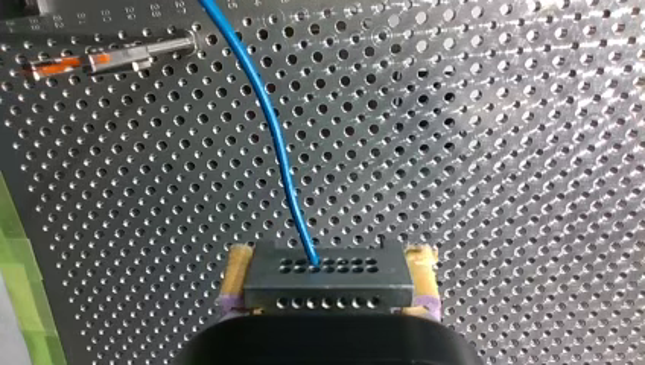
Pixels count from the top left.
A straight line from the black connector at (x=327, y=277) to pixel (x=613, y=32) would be 0.34 m long.
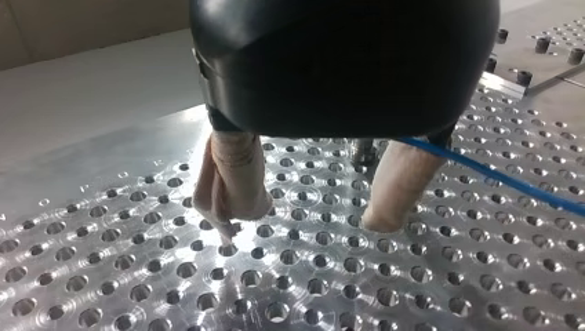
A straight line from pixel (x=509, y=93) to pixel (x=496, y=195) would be 0.13 m long.
